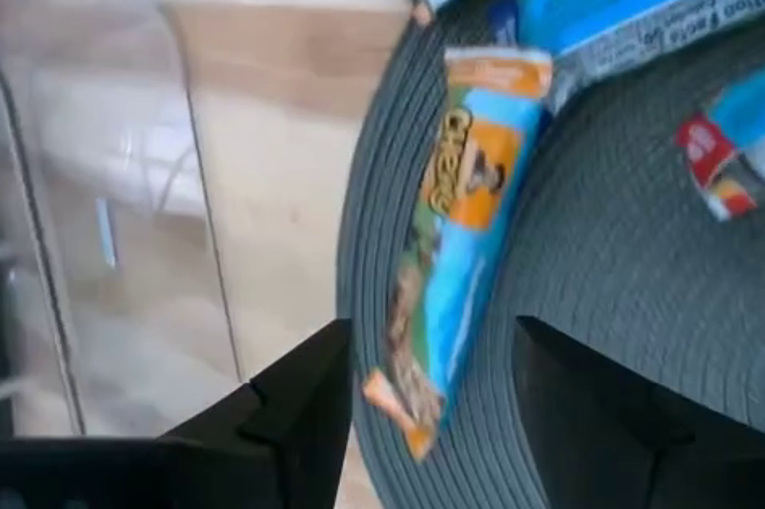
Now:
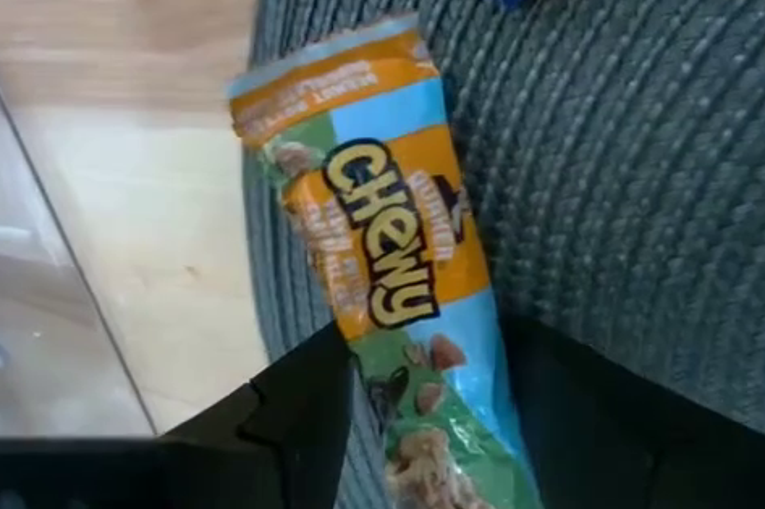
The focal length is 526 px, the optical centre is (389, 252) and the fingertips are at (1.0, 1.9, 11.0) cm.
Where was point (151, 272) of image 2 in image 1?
[261, 213]
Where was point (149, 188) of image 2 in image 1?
[278, 157]
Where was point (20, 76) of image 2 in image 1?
[206, 68]
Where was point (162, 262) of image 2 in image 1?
[272, 208]
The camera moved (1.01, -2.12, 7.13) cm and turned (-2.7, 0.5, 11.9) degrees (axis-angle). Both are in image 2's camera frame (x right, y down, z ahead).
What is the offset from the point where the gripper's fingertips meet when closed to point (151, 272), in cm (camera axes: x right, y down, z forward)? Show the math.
In image 1: (261, 213)
Lens distortion: small
Corrected for the turn = (261, 213) rotated by (2.7, -0.5, -11.9) degrees = (248, 216)
Disparity in x = 248 - 151 = 97 px
Pixels from centre = 248 - 389 = -141 px
Depth = (focal length * move right - pixels from centre * move ahead) / disparity = (526 * 1.01 - (-141) * 7.13) / 97 = (531.26 - (-1005.33)) / 97 = 1536.59 / 97 = 15.8 cm
Right of the camera = (x - centre x) * depth / focal length = (151 - 389) * 15.8 / 526 = -7.1 cm
Down from the camera = (y - centre y) * depth / focal length = (272 - 252) * 15.8 / 526 = 0.6 cm
From the fingertips = (right, down, depth) - fingertips = (-7.1, 0.6, 15.8) - (1.0, 1.9, 11.0) = (-8.1, -1.3, 4.8) cm
If I closed now, would that point be between the fingertips? no
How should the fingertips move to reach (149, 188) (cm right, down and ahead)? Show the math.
In image 1: (278, 157)
Lens distortion: small
Corrected for the turn = (278, 157) rotated by (2.7, -0.5, -11.9) degrees = (252, 157)
Disparity in x = 252 - 149 = 103 px
Pixels from centre = 252 - 389 = -137 px
Depth = (focal length * move right - pixels from centre * move ahead) / disparity = (526 * 1.01 - (-137) * 7.13) / 103 = (531.26 - (-976.81)) / 103 = 1508.07 / 103 = 14.6 cm
Right of the camera = (x - centre x) * depth / focal length = (149 - 389) * 14.6 / 526 = -6.7 cm
Down from the camera = (y - centre y) * depth / focal length = (188 - 252) * 14.6 / 526 = -1.8 cm
From the fingertips = (right, down, depth) - fingertips = (-6.7, -1.8, 14.6) - (1.0, 1.9, 11.0) = (-7.7, -3.7, 3.6) cm
If I closed now, would that point be between the fingertips? no
